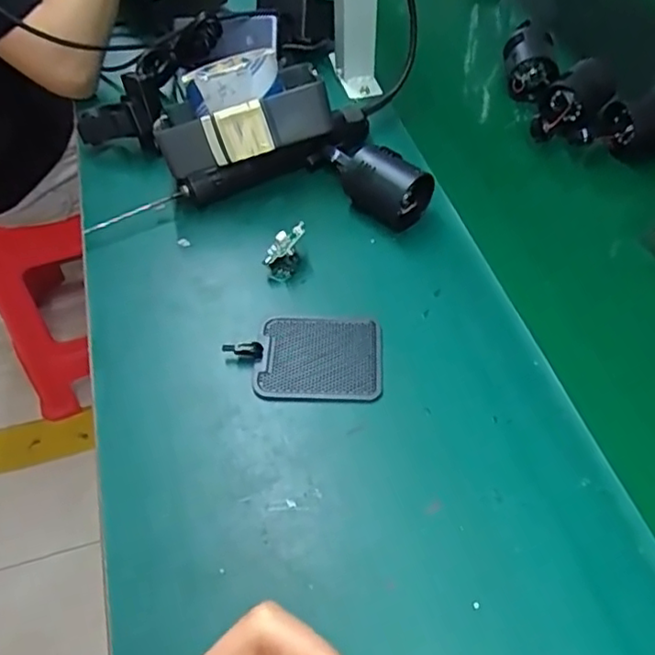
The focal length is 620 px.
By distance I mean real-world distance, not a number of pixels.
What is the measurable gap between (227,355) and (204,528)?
0.14 m

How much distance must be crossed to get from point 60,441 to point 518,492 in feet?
3.85

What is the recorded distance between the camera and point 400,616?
1.252ft

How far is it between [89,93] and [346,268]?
430 mm

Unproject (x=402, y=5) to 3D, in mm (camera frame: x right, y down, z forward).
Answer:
(79, -340, 659)

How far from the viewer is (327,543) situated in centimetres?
40.8

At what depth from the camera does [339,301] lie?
1.744 ft

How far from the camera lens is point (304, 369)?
488 millimetres

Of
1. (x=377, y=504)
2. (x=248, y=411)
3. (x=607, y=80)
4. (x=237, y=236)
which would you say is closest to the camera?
(x=377, y=504)

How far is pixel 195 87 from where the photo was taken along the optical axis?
576 mm

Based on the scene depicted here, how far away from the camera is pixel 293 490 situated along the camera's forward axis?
43.0 cm

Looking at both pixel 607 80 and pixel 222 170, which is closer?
pixel 222 170

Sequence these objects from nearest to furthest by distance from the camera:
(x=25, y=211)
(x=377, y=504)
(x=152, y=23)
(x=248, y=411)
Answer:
(x=377, y=504) → (x=248, y=411) → (x=152, y=23) → (x=25, y=211)

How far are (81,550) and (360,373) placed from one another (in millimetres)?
937

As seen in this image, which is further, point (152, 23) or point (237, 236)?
point (152, 23)

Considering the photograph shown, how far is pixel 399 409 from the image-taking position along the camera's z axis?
1.535 feet

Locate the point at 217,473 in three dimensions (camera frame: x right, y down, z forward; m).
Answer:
(-0.077, 0.103, 0.438)

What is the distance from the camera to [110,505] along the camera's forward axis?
1.380 feet

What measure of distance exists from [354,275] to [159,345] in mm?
176

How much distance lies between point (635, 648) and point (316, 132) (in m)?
0.47

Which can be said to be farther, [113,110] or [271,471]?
[113,110]

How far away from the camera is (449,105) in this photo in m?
0.77

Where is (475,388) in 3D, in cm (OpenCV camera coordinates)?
(11.4, 4.7, 48.1)
